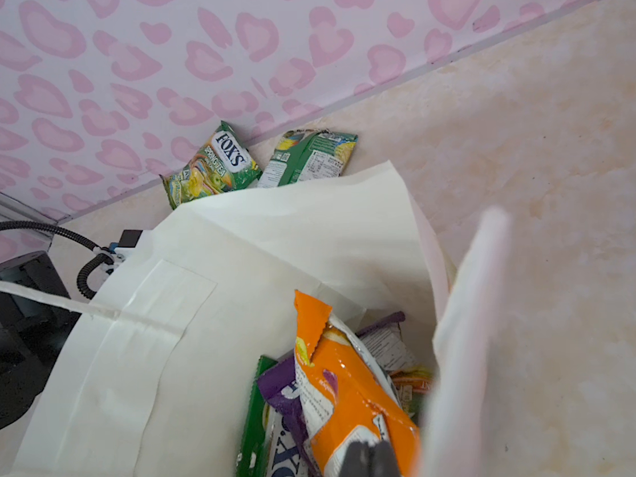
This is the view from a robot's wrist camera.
> How far off is the surface at (39, 88) from the surface at (308, 43) in inches? Just the number.
16.1
> Depth estimate for the surface at (308, 43), please. Report lengths in inches. Just the number.
21.4
> In the actual world, the surface at (324, 157) is how far from the surface at (591, 106) in inches? Just the number.
12.5
> Compute the norm of the vector from the surface at (38, 113) to the surface at (41, 21). Report lengths in inches. Just the number.
6.7
> Verify: the surface at (41, 21) has smaller depth from the camera than the surface at (39, 88). Reply YES or NO.
YES.
> Which has the larger depth value, the surface at (591, 106) or the surface at (38, 113)?
surface at (38, 113)
